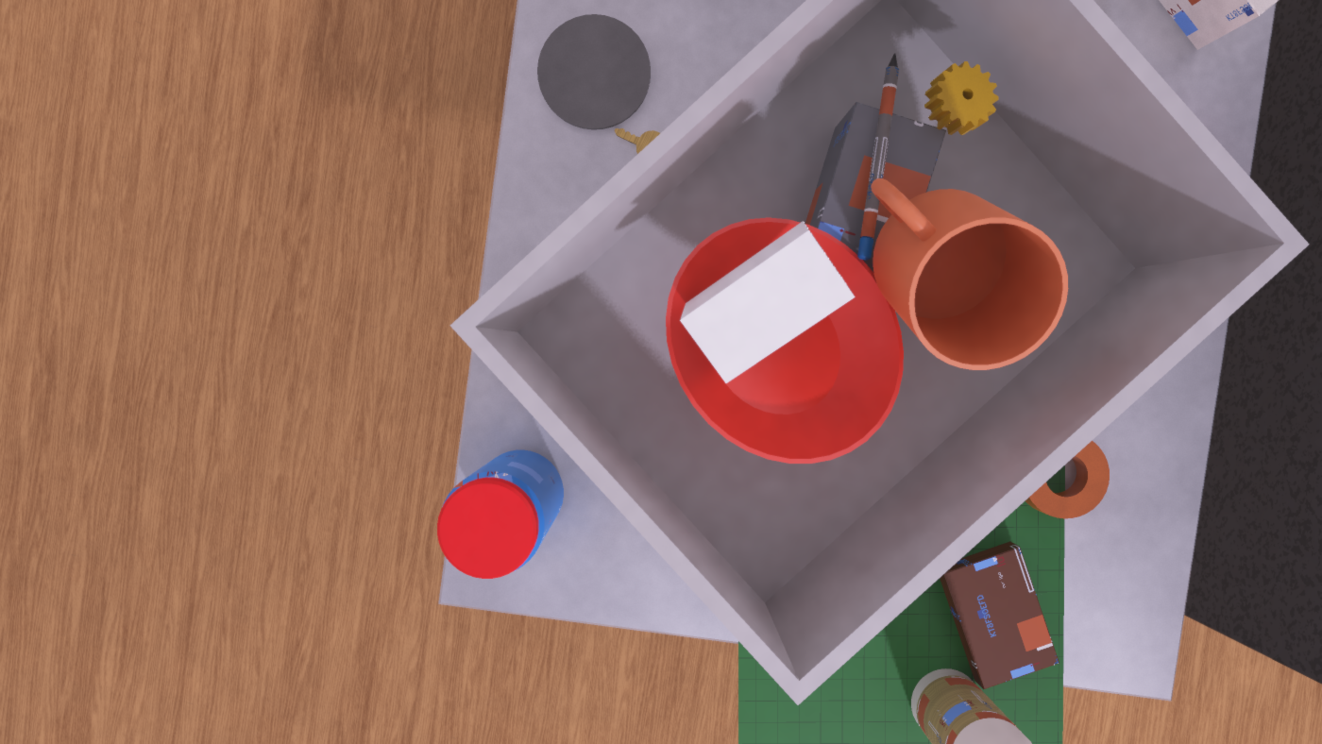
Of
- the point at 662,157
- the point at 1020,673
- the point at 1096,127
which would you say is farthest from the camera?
the point at 1020,673

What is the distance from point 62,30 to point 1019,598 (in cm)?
142.8

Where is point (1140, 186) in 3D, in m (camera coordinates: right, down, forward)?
(0.318, -0.123, 0.618)

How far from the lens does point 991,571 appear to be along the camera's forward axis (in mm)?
694

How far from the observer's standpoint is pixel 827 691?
0.715 meters

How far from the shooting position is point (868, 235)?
0.615 m

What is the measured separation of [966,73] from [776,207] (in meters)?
0.162

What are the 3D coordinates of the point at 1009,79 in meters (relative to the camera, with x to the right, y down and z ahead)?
(0.245, -0.205, 0.652)

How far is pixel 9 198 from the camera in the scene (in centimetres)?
131.7

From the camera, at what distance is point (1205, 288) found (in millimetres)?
572

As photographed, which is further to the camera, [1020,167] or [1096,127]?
[1020,167]

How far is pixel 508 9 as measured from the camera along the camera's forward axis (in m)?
1.316

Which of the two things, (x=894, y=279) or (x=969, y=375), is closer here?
(x=894, y=279)

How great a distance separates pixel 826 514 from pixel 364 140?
0.929 metres

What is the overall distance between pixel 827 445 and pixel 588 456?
0.152 metres

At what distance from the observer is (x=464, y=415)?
0.709 metres

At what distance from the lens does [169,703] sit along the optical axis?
1.337m

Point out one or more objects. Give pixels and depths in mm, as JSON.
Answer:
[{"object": "jar", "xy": [499, 515], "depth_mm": 560}, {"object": "box", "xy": [998, 616], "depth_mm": 694}]
